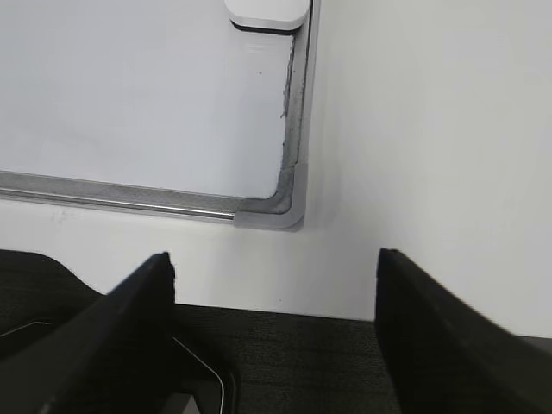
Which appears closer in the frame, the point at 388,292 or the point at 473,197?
the point at 388,292

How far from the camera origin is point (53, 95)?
30.9 centimetres

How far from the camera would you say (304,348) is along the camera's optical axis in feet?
3.182

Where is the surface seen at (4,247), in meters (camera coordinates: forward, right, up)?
(0.286, -0.183, -0.038)

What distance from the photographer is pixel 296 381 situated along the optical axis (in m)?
0.957

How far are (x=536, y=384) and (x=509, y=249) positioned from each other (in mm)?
265

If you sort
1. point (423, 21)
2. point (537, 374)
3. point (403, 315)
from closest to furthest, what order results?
point (537, 374), point (403, 315), point (423, 21)

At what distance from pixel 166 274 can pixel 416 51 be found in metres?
0.292

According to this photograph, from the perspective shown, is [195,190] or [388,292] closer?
[388,292]

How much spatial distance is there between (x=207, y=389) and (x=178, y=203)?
2.253ft

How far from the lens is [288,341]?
38.27 inches

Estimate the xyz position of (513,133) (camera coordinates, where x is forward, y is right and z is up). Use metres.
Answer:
(0.318, 0.175, 0.043)

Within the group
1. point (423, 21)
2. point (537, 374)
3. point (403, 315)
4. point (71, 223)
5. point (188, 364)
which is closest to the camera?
point (537, 374)

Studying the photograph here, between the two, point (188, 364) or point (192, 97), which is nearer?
point (192, 97)

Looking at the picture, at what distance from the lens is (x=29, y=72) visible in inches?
12.33

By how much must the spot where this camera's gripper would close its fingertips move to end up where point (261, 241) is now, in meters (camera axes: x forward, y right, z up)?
(0.172, -0.010, -0.009)

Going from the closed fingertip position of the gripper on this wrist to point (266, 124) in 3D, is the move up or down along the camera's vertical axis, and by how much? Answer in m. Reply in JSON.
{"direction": "up", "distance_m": 0.074}

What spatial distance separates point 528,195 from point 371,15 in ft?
0.592

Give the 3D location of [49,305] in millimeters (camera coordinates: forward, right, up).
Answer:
(950, -508, -255)

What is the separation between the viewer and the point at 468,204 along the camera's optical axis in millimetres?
304

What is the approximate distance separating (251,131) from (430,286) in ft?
0.746

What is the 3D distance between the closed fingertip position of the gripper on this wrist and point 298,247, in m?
0.173

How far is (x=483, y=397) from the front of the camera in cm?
6.4

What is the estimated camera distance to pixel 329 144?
31.1 cm

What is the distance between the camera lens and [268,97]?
0.314m

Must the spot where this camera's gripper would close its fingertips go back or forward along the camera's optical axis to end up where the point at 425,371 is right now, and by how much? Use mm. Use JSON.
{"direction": "back", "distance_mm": 33}

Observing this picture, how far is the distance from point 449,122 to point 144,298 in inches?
11.19
